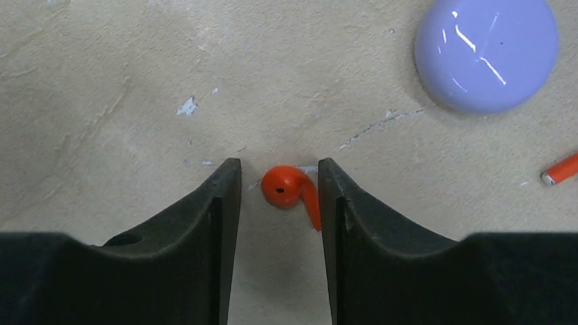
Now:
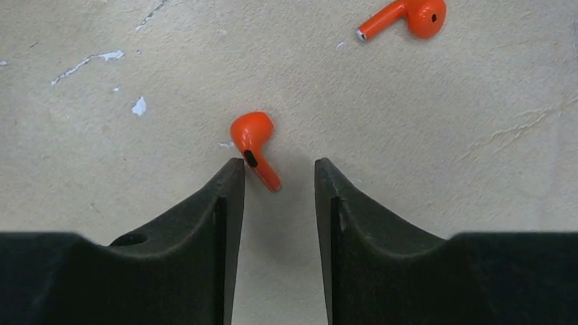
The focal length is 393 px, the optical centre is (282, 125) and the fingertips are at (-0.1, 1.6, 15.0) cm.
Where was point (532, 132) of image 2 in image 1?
out of view
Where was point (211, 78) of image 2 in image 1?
[401, 201]
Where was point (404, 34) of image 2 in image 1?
out of view
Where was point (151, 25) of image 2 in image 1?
[355, 146]
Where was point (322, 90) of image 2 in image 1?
[501, 223]
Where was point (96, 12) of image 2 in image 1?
[306, 127]
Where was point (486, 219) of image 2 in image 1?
out of view
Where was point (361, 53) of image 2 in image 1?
[541, 193]
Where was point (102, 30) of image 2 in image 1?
[308, 144]
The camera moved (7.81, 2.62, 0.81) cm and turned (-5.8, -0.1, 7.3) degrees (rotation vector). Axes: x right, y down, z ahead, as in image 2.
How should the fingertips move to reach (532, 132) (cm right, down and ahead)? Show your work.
Match in image 1: out of view, so can't triangulate
Depth ≈ 16.2 cm
Right of the camera ≈ 10.5 cm
Down from the camera ≈ 0.3 cm
Offset = (right, down, depth) - fingertips = (10.5, 0.3, 16.2) - (-0.1, 1.6, 15.0) = (10.6, -1.3, 1.2) cm
Would closing now pinch that exact spot? no
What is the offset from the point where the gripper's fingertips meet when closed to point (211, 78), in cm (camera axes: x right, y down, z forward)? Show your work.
Match in image 1: (401, 201)
Lens distortion: small
With the camera's turn undone = (401, 201) rotated by (5.8, 0.1, -7.3) degrees = (406, 145)
Parallax in x = 406 - 211 = 195 px
Pixels from centre = 406 - 282 = 124 px
Depth = (focal length * move right - pixels from centre * move ahead) / parallax = (393 * 7.81 - 124 * 0.81) / 195 = (3069.33 - 100.44) / 195 = 2968.89 / 195 = 15.2 cm
Right of the camera = (x - centre x) * depth / focal length = (211 - 282) * 15.2 / 393 = -2.7 cm
Down from the camera = (y - centre y) * depth / focal length = (78 - 125) * 15.2 / 393 = -1.8 cm
Offset = (right, down, depth) - fingertips = (-2.7, -1.8, 15.2) - (-0.1, 1.6, 15.0) = (-2.6, -3.4, 0.2) cm
Would closing now pinch that exact spot? no
